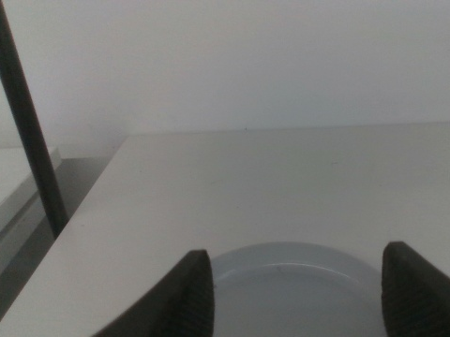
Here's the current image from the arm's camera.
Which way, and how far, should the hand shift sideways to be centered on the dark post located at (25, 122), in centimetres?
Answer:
24.6 cm left
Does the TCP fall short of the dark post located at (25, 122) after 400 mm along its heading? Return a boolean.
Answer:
false
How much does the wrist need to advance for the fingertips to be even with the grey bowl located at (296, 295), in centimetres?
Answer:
18.4 cm
